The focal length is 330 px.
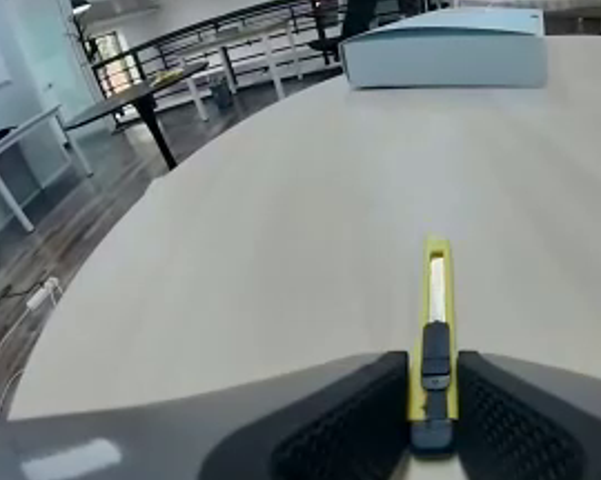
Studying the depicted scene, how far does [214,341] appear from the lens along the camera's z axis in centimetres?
16.6

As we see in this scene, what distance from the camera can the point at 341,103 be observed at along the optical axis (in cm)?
37.8

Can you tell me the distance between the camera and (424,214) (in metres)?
0.179

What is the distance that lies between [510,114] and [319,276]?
0.218 meters

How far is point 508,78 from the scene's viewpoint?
10.78 inches

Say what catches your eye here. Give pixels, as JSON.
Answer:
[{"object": "knife", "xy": [435, 307]}]

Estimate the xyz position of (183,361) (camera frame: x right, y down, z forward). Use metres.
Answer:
(-0.056, 0.056, 0.163)

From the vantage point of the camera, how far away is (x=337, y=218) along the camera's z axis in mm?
204

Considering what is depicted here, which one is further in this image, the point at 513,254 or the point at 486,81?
the point at 486,81

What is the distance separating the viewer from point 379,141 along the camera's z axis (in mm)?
268

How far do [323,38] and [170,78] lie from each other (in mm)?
2439

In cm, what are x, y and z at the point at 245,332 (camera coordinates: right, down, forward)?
(-2.6, 4.2, 16.4)

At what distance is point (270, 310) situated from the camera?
16.8 centimetres

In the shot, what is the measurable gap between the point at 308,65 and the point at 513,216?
4453 millimetres

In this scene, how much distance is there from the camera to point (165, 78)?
5.034 feet

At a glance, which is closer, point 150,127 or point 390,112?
point 390,112

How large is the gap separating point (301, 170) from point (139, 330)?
15.7 centimetres

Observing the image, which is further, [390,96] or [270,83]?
[270,83]
